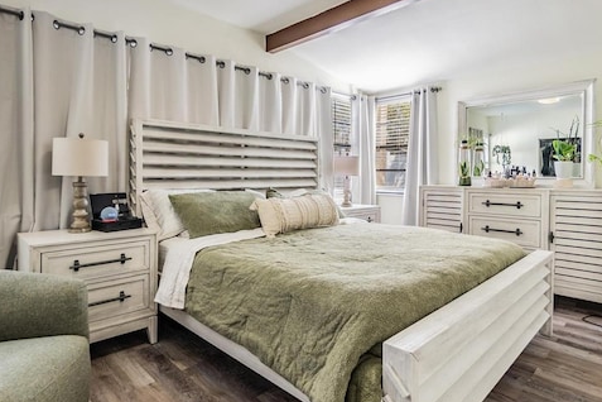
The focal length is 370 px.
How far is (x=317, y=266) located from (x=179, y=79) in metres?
2.24

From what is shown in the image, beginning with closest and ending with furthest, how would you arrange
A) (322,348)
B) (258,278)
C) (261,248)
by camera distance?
(322,348), (258,278), (261,248)

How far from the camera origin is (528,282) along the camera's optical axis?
2.11 m

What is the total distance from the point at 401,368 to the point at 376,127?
445 centimetres

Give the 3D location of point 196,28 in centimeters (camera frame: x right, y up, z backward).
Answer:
(-97, 159, -337)

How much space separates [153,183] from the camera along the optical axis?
3.06 meters

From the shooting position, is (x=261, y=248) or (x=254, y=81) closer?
(x=261, y=248)

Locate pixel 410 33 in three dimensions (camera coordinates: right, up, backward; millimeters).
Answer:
(1081, 1648, -3601)

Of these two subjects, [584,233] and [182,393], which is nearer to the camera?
[182,393]

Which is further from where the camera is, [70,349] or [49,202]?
[49,202]

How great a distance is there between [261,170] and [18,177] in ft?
6.66

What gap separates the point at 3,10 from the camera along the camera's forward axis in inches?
92.3

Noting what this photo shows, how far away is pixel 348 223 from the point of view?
338 cm

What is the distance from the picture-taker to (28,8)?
2439 mm

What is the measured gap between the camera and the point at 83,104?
2654 mm

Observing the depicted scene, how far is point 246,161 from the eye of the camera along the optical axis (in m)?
3.67

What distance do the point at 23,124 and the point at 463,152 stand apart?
420 centimetres

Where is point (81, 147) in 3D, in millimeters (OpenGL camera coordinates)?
(-1403, 343, -2337)

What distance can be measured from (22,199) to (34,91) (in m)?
0.73

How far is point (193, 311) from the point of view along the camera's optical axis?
2136 mm

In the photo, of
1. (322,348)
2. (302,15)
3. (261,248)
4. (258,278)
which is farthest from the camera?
(302,15)

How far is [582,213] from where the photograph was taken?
3.12m

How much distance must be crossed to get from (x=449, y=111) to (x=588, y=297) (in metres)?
2.41
